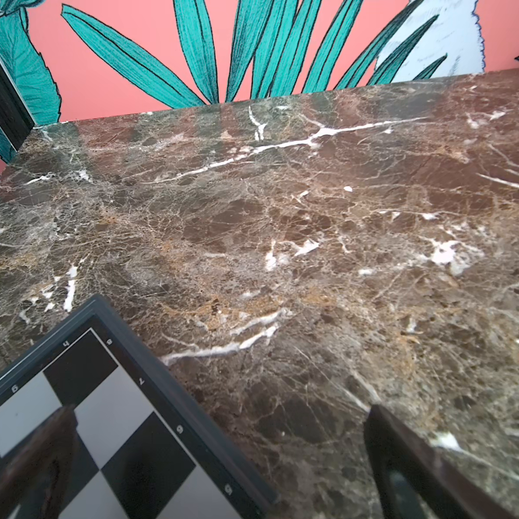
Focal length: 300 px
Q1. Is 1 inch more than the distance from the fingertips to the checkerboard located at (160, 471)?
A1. no

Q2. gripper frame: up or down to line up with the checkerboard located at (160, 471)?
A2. down

